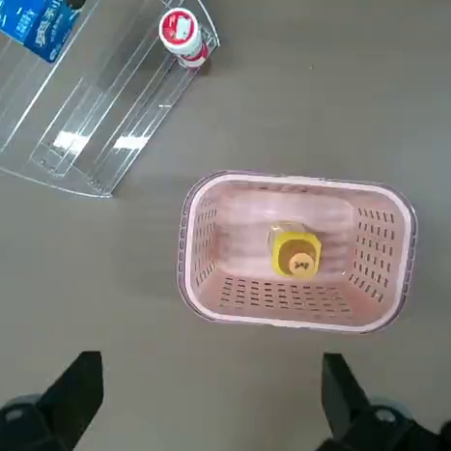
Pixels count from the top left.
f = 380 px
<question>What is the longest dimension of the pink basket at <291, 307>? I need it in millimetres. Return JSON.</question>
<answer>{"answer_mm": 300}</answer>
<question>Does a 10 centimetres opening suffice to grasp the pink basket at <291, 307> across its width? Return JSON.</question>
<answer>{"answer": false}</answer>
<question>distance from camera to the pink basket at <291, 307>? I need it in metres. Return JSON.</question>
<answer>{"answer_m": 0.552}</answer>
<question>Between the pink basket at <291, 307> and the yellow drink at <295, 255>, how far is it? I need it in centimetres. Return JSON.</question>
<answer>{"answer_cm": 14.5}</answer>
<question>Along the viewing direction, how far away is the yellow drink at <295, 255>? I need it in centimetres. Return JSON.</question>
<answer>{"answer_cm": 43.3}</answer>
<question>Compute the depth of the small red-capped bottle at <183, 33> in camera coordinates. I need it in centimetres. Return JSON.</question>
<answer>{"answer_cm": 50.1}</answer>
